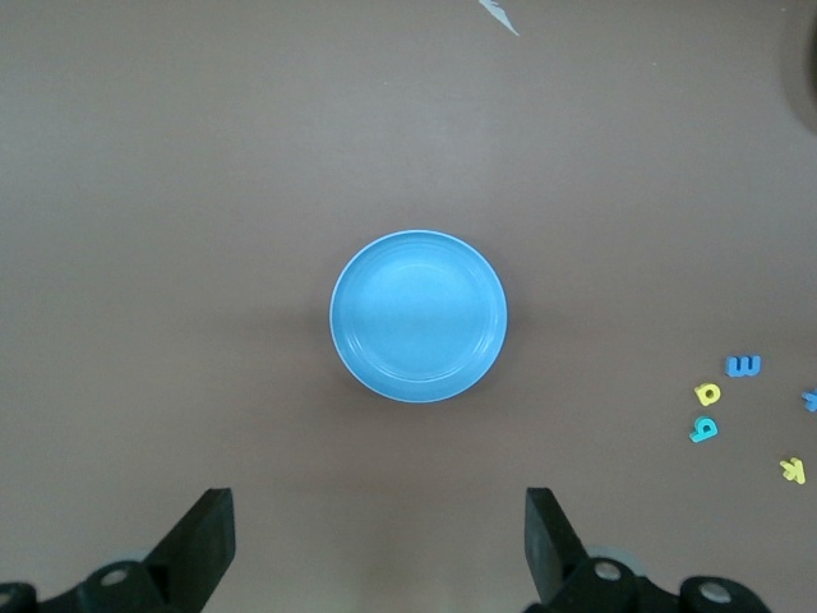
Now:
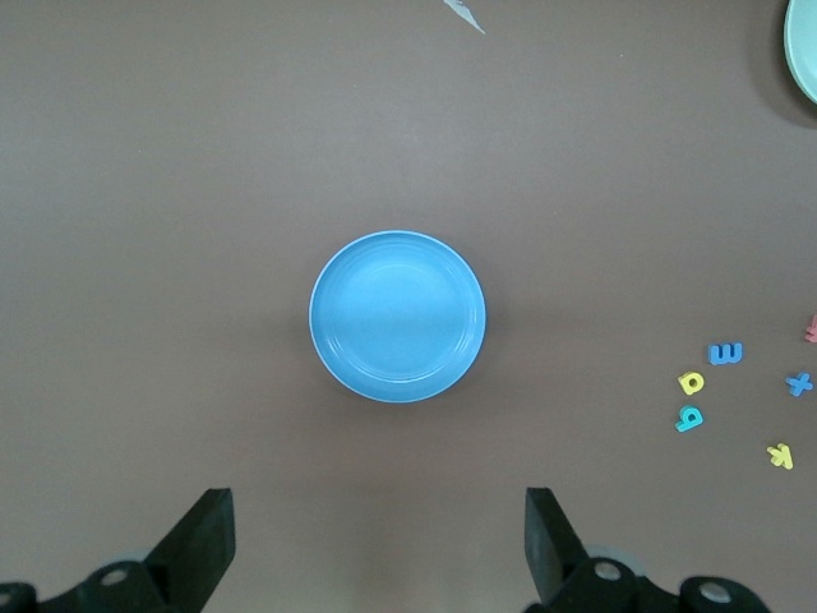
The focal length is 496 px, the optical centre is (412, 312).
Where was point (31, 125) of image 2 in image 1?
[58, 110]
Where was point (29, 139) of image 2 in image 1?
[56, 124]
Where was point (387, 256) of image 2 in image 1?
[410, 255]
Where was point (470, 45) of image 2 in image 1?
[503, 47]
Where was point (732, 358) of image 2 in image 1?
[749, 370]
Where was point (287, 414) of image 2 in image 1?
[303, 410]
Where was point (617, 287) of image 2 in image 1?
[638, 296]
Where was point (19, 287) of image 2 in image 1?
[39, 272]
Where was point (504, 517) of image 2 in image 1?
[515, 521]
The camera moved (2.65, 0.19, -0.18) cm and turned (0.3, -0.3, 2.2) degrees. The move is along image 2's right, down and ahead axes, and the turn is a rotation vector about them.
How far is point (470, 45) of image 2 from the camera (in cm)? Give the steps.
Same point in image 1: (503, 47)
Lens distortion: small
Corrected for the turn = (503, 47) rotated by (-0.3, 0.3, -2.2) degrees = (495, 47)
Parallax in x = 495 − 470 = 25 px
Pixels from centre = 495 − 412 = 83 px
Depth = (focal length × move right − pixels from centre × move ahead) / parallax = (496 × 2.65 − 83 × (-0.18)) / 25 = (1314.4 − (-14.94)) / 25 = 1329.34 / 25 = 53.2 cm
